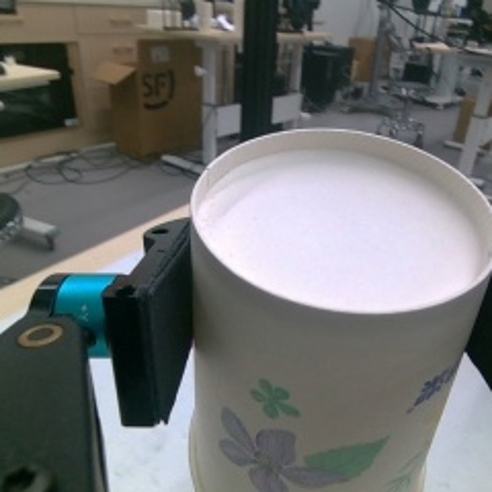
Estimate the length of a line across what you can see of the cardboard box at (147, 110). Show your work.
Real size ~ 65.9 cm
Opposite edges: (147, 39), (147, 160)
Size in the image = 160 - 39 = 121 px
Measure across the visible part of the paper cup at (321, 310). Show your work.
Real size ~ 5.2 cm
Opposite edges: (195, 310), (476, 310)
Size in the image = 476 - 195 = 281 px
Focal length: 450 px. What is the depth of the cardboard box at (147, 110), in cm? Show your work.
Depth = focal length * real size / size in the image = 450 * 65.9 / 121 = 245.1 cm
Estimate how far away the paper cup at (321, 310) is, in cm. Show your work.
Depth = focal length * real size / size in the image = 450 * 5.2 / 281 = 8.3 cm
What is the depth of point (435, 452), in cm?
31.5
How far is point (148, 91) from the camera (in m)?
2.48
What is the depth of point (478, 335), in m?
0.10
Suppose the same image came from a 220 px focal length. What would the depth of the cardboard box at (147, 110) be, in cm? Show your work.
Depth = focal length * real size / size in the image = 220 * 65.9 / 121 = 119.8 cm
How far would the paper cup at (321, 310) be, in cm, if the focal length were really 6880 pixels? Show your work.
Depth = focal length * real size / size in the image = 6880 * 5.2 / 281 = 127.3 cm
